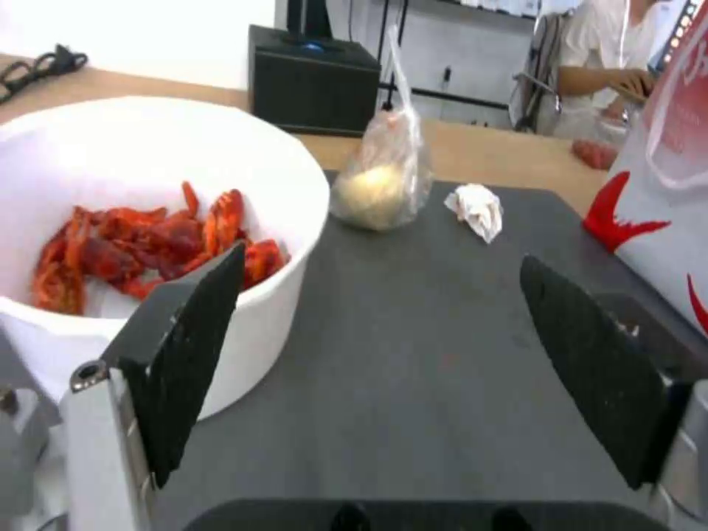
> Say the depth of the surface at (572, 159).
Approx. 779 millimetres.
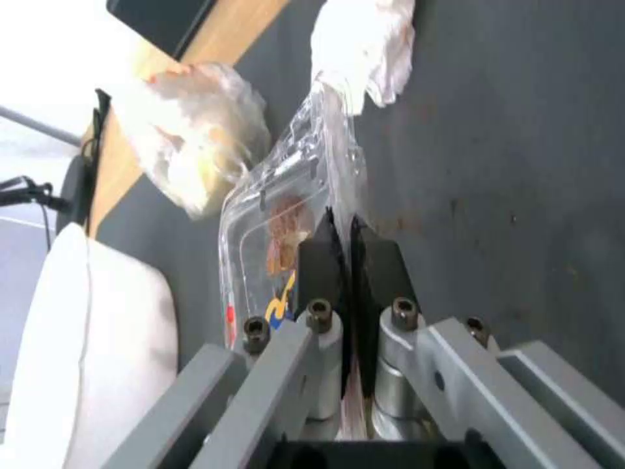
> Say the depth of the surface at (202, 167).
Approx. 228 millimetres.
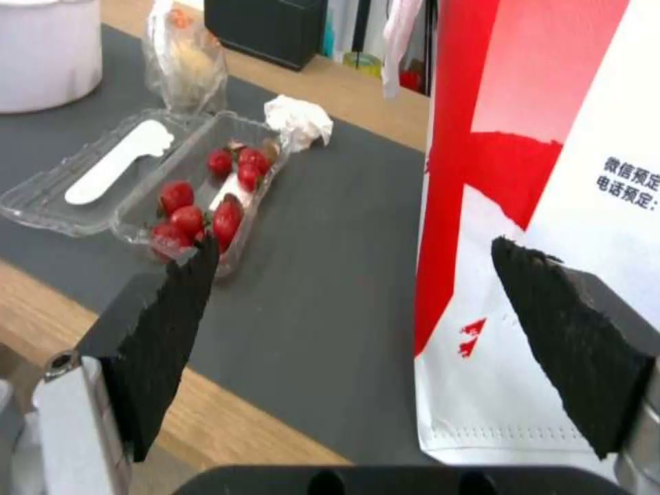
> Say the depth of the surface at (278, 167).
Approx. 374 millimetres.
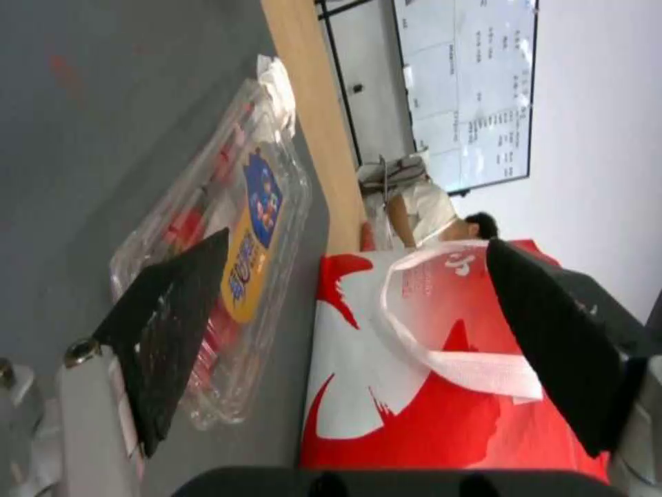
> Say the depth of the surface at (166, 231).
Approx. 225 millimetres.
